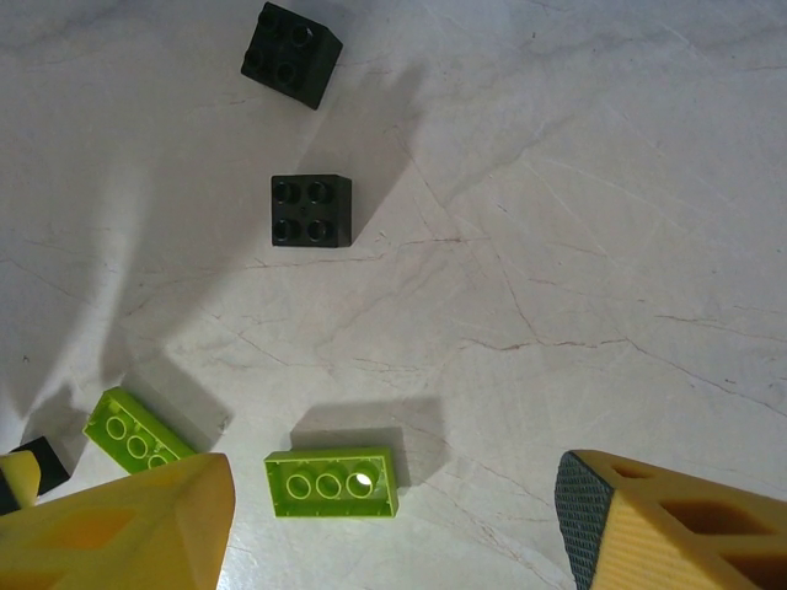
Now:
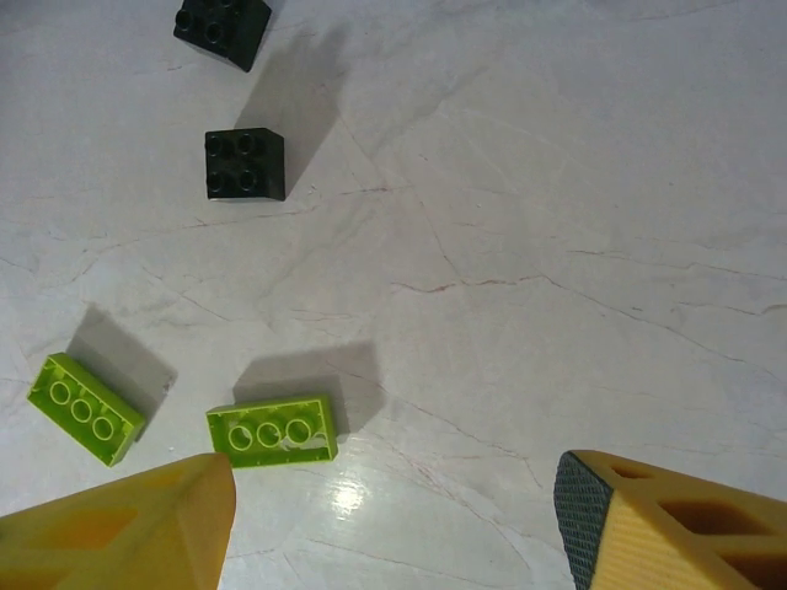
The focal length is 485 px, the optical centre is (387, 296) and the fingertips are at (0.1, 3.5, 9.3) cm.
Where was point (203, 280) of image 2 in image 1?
[262, 322]
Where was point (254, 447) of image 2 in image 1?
[313, 497]
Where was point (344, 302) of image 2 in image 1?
[411, 355]
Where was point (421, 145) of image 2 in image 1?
[500, 195]
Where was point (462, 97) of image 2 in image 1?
[549, 146]
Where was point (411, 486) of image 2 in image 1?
[473, 544]
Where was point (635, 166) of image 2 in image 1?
[738, 229]
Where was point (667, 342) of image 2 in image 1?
[762, 418]
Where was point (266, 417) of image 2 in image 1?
[325, 467]
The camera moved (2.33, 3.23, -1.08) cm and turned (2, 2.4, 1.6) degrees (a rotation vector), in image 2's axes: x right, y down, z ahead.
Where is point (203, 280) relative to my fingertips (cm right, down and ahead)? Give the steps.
Match in image 1: (262, 322)
Lens distortion: small
Without the rotation = (262, 322) rotated by (-2, -2.4, -1.6) degrees = (241, 343)
Shift in y = 343 − 280 = 63 px
Pixels from centre = 343 − 296 = 47 px
Depth = (focal length × move down − pixels from centre × move ahead) ÷ shift = (485 × 3.23 − 47 × (-1.08)) ÷ 63 = (1566.55 − (-50.76)) ÷ 63 = 1617.31 ÷ 63 = 25.7 cm
Right of the camera = (x − centre x) × depth ÷ focal length = (203 − 387) × 25.7 ÷ 485 = -9.8 cm
Down from the camera = (y − centre y) × depth ÷ focal length = (280 − 296) × 25.7 ÷ 485 = -0.8 cm
Offset = (right, down, depth) − fingertips = (-9.8, -0.8, 25.7) − (0.1, 3.5, 9.3) = (-9.9, -4.3, 16.4) cm
Between the fingers? no
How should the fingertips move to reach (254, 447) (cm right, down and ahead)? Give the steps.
Match in image 1: (313, 497)
Lens distortion: small
Without the rotation = (313, 497) rotated by (-2, -2.4, -1.6) degrees = (297, 521)
Shift in y = 521 − 447 = 74 px
Pixels from centre = 521 − 296 = 225 px
Depth = (focal length × move down − pixels from centre × move ahead) ÷ shift = (485 × 3.23 − 225 × (-1.08)) ÷ 74 = (1566.55 − (-243)) ÷ 74 = 1809.55 ÷ 74 = 24.5 cm
Right of the camera = (x − centre x) × depth ÷ focal length = (254 − 387) × 24.5 ÷ 485 = -6.7 cm
Down from the camera = (y − centre y) × depth ÷ focal length = (447 − 296) × 24.5 ÷ 485 = 7.6 cm
Offset = (right, down, depth) − fingertips = (-6.7, 7.6, 24.5) − (0.1, 3.5, 9.3) = (-6.8, 4.1, 15.2) cm
Between the fingers? no
